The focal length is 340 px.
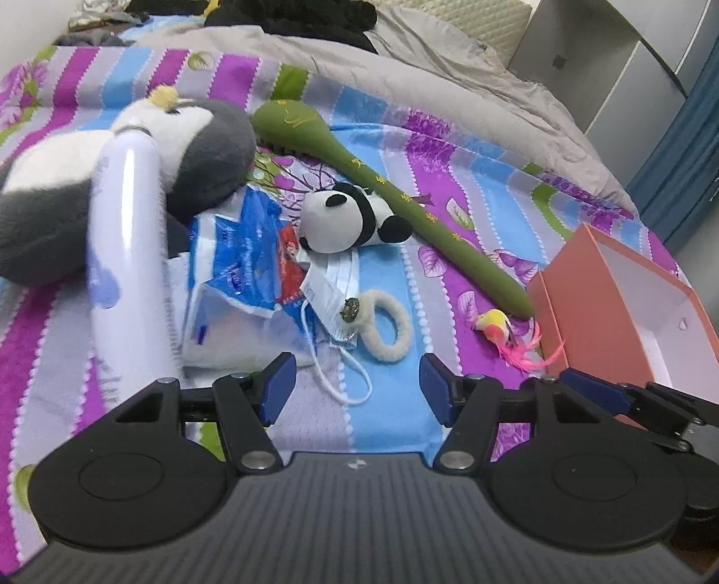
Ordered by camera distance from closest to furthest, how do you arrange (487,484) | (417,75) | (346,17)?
(487,484) → (417,75) → (346,17)

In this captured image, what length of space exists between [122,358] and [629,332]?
36.9 centimetres

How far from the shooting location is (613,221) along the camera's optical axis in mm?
599

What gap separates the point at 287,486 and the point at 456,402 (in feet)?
0.203

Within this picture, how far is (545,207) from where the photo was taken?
544 millimetres

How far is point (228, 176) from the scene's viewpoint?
0.905 ft

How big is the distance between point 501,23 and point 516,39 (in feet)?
0.469

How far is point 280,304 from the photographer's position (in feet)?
0.723

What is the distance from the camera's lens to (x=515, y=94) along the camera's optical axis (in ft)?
2.489

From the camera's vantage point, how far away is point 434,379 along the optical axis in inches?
4.56

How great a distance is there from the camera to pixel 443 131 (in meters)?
0.510

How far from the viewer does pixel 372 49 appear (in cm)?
69.3

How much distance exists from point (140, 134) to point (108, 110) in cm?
34.7

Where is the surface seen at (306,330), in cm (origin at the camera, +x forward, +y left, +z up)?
(23.8, 3.8, -3.4)

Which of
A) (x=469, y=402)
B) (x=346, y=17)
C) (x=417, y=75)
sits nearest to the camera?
(x=469, y=402)

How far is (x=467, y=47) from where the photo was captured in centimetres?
82.6

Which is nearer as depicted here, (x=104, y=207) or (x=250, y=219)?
(x=104, y=207)

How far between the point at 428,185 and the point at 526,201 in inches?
8.49

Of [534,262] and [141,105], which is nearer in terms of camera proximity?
[141,105]

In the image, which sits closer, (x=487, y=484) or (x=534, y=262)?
(x=487, y=484)

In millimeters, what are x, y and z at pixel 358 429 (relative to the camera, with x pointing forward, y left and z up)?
(224, 0, -104)

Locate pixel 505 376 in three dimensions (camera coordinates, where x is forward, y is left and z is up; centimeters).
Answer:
(29.3, -14.1, -8.9)

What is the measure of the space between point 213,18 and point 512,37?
1610 millimetres
